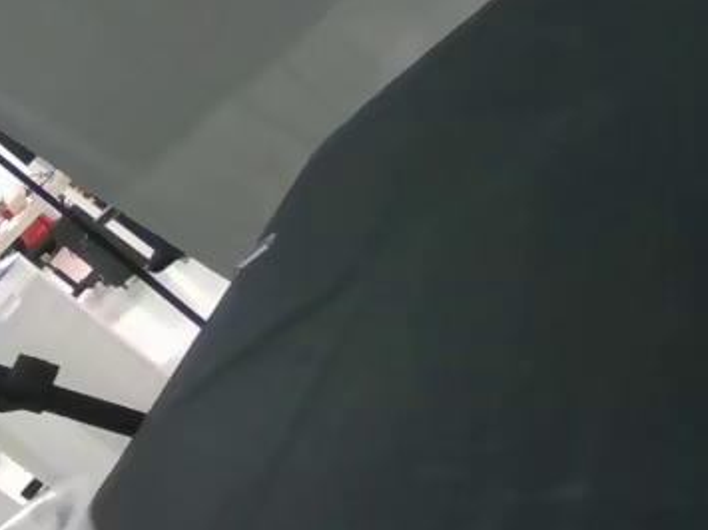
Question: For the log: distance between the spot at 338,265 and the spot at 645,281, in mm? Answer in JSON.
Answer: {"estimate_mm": 341}

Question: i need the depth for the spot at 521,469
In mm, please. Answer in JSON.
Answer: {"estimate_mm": 379}

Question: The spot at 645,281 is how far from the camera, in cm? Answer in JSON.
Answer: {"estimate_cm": 40.1}

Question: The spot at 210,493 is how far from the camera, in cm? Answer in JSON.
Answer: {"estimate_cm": 61.2}

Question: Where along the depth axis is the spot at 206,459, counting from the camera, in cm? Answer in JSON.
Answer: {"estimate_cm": 66.0}

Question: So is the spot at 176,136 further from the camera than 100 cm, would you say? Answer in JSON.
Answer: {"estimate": true}

